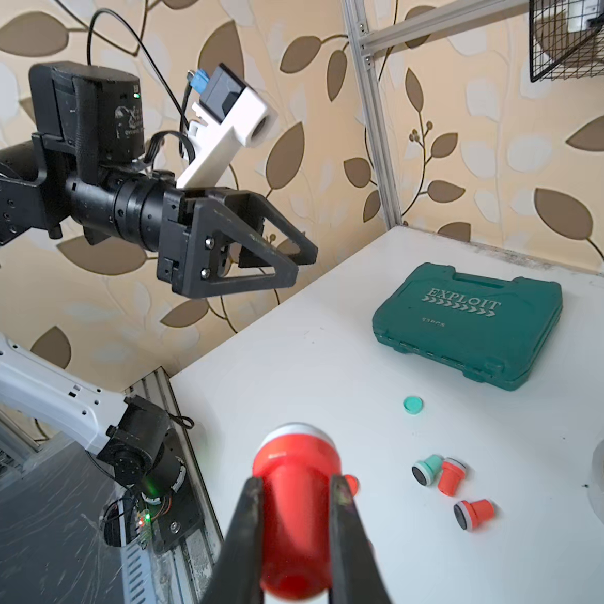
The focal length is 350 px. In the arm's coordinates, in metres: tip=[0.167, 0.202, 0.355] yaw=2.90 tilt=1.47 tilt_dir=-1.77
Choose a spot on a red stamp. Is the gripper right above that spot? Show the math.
Red stamp: pixel (294, 471)
Going straight down, the gripper lands: below the picture
Gap right in the picture ≈ 0.001 m
Gap up in the picture ≈ 0.004 m
Picture right, in the arm's axes = (cos(yaw), sin(yaw)) = (cos(2.90), sin(2.90)) = (-0.971, 0.239)
Picture up, in the arm's axes = (-sin(yaw), cos(yaw)) = (-0.239, -0.971)
Move = gap right × picture right + gap up × picture up = 0.001 × (-0.971, 0.239) + 0.004 × (-0.239, -0.971) = (-0.002, -0.004) m
Goal = tip + move = (0.167, 0.202) + (-0.002, -0.004) = (0.165, 0.198) m
Length of the move = √((-0.002)² + (-0.004)²) = 0.004 m
Lined up (within 0.02 m)? 0.004 < 0.02, so yes
